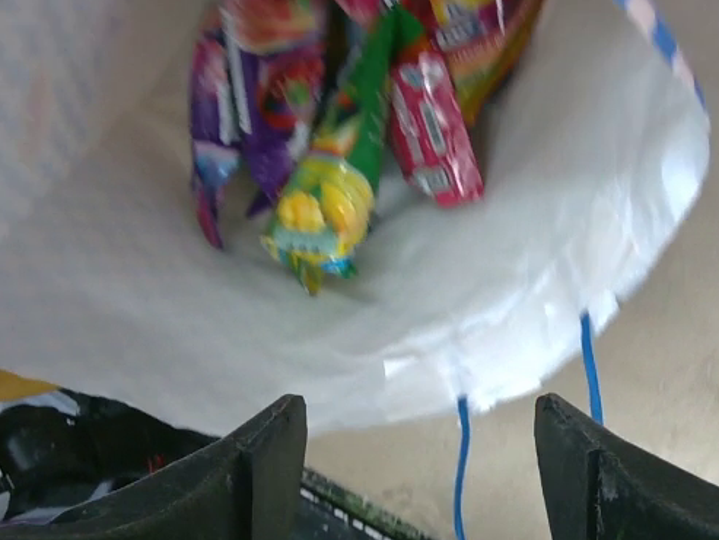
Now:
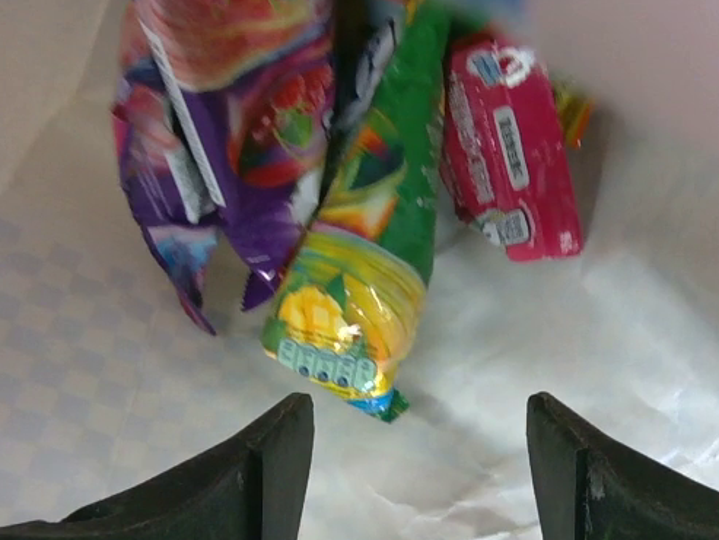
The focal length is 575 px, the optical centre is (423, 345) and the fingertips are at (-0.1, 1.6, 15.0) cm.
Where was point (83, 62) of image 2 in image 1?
[157, 74]
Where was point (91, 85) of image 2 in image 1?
[157, 93]
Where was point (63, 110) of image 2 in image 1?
[136, 104]
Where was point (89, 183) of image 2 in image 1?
[148, 153]
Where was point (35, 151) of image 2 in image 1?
[114, 127]
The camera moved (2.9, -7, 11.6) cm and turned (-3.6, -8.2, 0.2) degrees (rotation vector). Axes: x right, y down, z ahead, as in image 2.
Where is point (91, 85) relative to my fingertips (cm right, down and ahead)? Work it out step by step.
Match in image 1: (157, 93)
Lens distortion: small
Corrected for the turn = (157, 93) rotated by (3.6, 8.2, -0.2) degrees = (244, 65)
Shift in x = 244 - 91 = 153 px
Pixels from centre = 244 - 423 = -179 px
Depth = (focal length * move right - pixels from centre * move ahead) / shift = (575 * 2.9 - (-179) * 11.6) / 153 = (1667.5 - (-2076.4)) / 153 = 3743.9 / 153 = 24.5 cm
Right of the camera ≈ -14.4 cm
Down from the camera ≈ -11.2 cm
Offset = (right, down, depth) - fingertips = (-14.4, -11.2, 24.5) - (-0.1, 1.6, 15.0) = (-14.3, -12.8, 9.5) cm
Between the fingers? no
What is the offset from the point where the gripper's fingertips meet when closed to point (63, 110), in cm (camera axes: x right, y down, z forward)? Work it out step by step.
Match in image 1: (136, 104)
Lens distortion: small
Corrected for the turn = (136, 104) rotated by (3.6, 8.2, -0.2) degrees = (225, 77)
Shift in x = 225 - 63 = 162 px
Pixels from centre = 225 - 423 = -198 px
Depth = (focal length * move right - pixels from centre * move ahead) / shift = (575 * 2.9 - (-198) * 11.6) / 162 = (1667.5 - (-2296.8)) / 162 = 3964.3 / 162 = 24.5 cm
Right of the camera ≈ -15.6 cm
Down from the camera ≈ -10.2 cm
Offset = (right, down, depth) - fingertips = (-15.6, -10.2, 24.5) - (-0.1, 1.6, 15.0) = (-15.5, -11.8, 9.5) cm
Between the fingers? no
